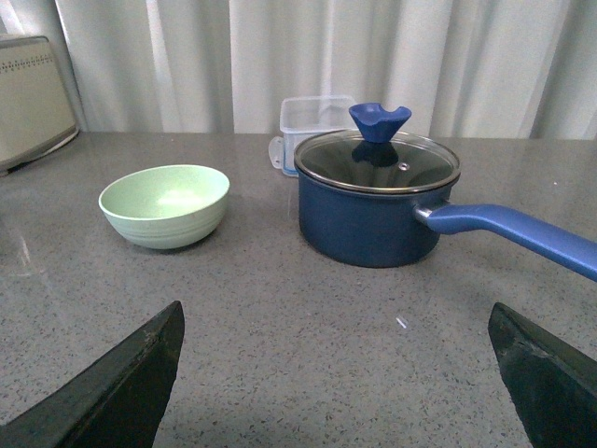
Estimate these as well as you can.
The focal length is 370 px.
Find the true width of the green bowl near (166, 203). In cm, please. Answer in JSON. Answer: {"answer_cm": 11.6}
Could you estimate how far the green bowl near (166, 203) is from the camera (cm)? Answer in JSON. Answer: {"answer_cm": 44.9}
Please tell me the depth of the long handle near (513, 237) as seen from the camera. In cm, please. Answer in JSON. Answer: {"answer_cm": 25.7}
how far the green bowl near (166, 203) from the long handle near (513, 237)
In cm, please. Answer in JSON. Answer: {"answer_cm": 36.6}
